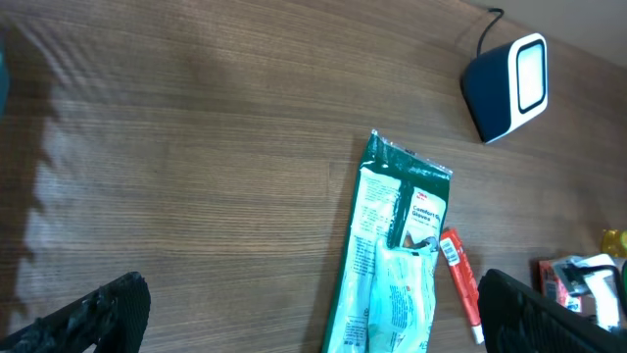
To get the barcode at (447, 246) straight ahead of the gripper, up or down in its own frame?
Down
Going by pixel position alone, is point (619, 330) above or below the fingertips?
Below
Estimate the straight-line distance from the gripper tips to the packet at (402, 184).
Approximately 29.4 centimetres
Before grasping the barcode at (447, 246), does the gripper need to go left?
No
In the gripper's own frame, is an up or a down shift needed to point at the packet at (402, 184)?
Down
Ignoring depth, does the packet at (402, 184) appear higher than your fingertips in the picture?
Yes
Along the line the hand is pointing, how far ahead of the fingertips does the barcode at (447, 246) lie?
Approximately 24.8 centimetres
